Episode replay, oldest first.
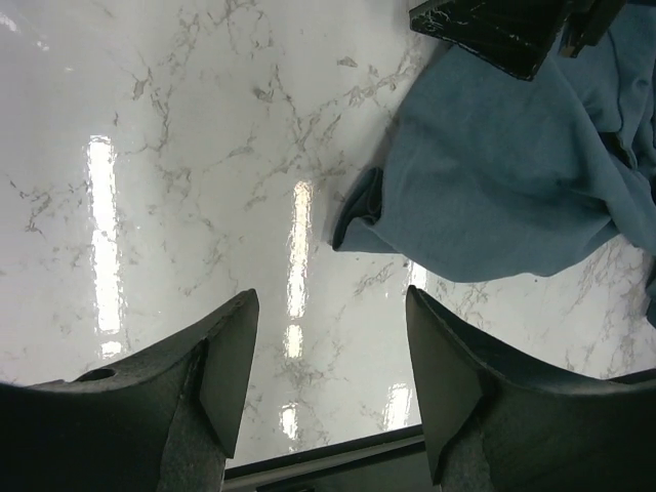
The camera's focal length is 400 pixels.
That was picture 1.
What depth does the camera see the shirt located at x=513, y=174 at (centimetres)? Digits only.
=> 33
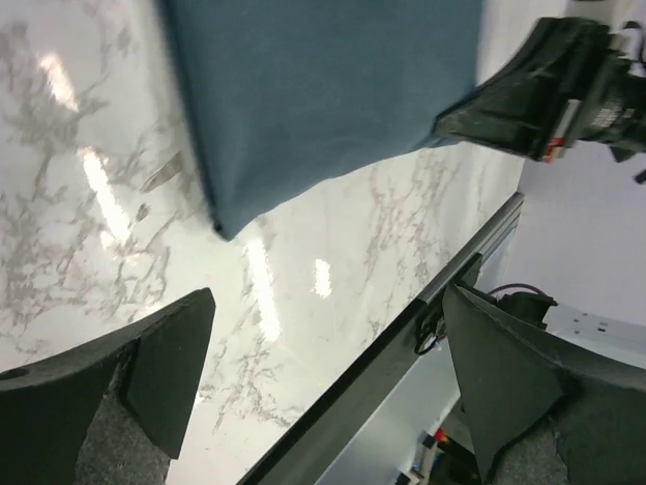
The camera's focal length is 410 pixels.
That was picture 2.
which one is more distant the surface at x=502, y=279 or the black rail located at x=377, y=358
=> surface at x=502, y=279
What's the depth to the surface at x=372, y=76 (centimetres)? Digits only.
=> 25
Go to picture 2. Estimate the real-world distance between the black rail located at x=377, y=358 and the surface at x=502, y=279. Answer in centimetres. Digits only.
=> 53
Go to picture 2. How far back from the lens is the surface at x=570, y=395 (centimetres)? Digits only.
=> 7
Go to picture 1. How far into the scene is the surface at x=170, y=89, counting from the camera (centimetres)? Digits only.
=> 23
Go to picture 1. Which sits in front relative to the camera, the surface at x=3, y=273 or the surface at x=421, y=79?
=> surface at x=3, y=273
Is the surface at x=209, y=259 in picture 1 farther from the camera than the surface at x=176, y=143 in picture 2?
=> yep
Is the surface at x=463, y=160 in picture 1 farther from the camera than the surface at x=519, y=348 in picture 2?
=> yep
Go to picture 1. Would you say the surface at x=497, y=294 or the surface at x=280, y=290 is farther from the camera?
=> surface at x=497, y=294
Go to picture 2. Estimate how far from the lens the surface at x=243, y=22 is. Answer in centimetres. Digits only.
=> 18
